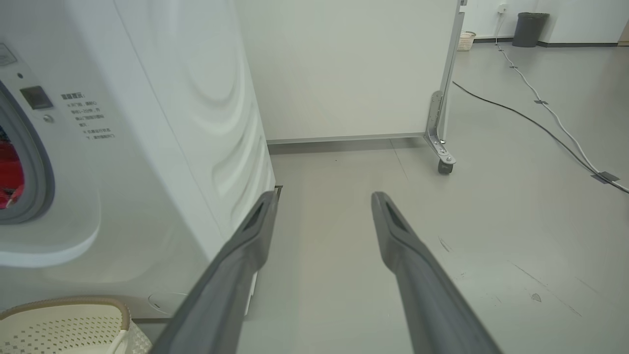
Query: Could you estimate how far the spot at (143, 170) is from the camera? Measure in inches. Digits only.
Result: 10.1
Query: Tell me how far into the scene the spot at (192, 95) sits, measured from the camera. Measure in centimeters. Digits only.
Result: 33.6
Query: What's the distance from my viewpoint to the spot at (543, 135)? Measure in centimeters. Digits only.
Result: 99.1
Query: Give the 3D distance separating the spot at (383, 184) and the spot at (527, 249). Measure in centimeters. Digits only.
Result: 42.3
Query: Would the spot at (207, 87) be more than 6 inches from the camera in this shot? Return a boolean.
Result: true
